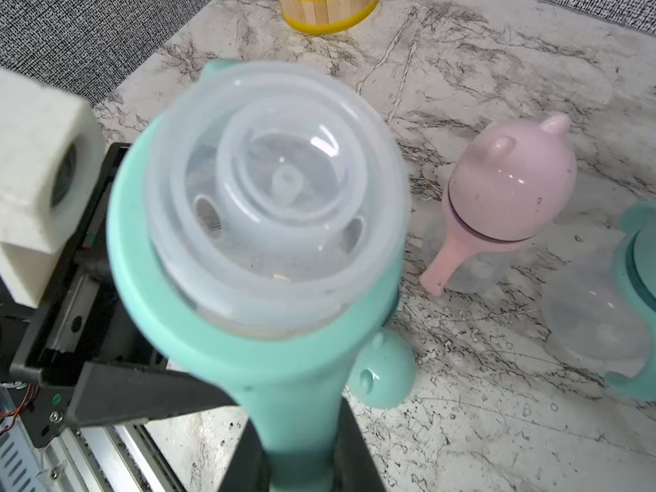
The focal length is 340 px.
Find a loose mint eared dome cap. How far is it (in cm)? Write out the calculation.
Pixel: (380, 373)
Opposite edges: (361, 402), (408, 344)
Size in the image = √((408 - 361)² + (402 - 344)²) = 75 px
True size ≈ 6.2 cm
Depth = focal length × true size / size in the image = 340 × 6.2 / 75 = 28.1 cm
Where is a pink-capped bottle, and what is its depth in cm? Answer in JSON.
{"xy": [514, 181], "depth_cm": 19.8}
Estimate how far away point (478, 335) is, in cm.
33.3
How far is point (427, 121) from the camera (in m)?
0.442
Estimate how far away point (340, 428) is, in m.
0.082
